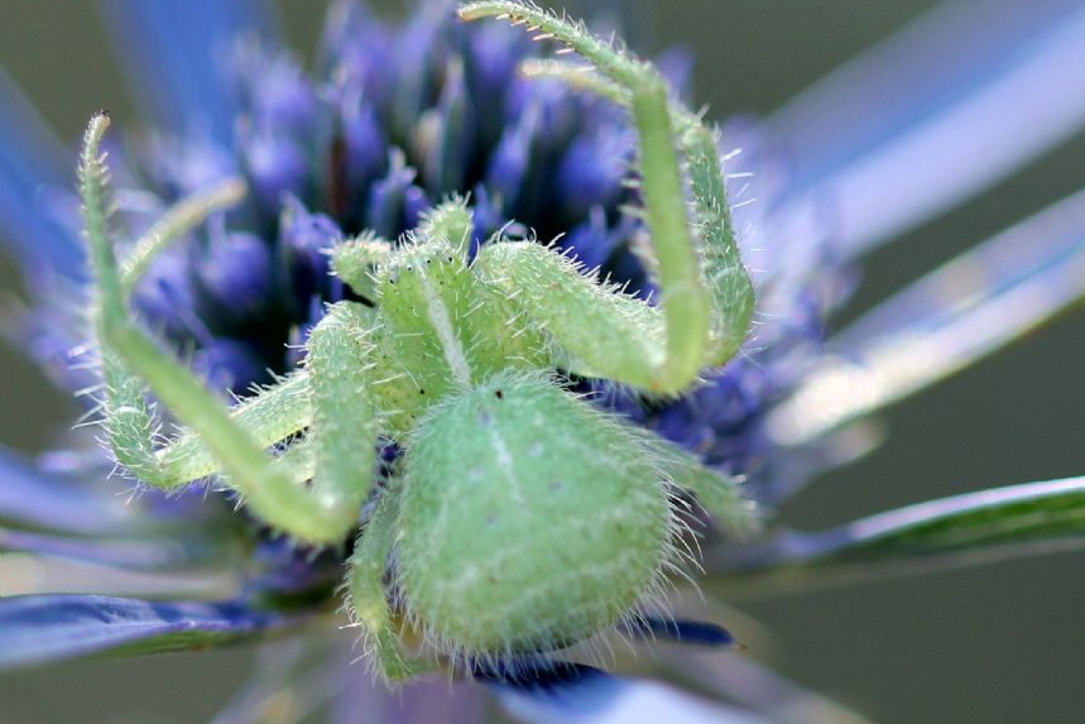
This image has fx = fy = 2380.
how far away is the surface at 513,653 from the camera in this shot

4.7 centimetres or so.

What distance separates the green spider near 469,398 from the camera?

4.9 centimetres from the camera.

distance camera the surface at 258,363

Depth: 5.9 centimetres.

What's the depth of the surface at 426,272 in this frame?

It's roughly 5.1 centimetres from the lens.

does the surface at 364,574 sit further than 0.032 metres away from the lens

Yes.

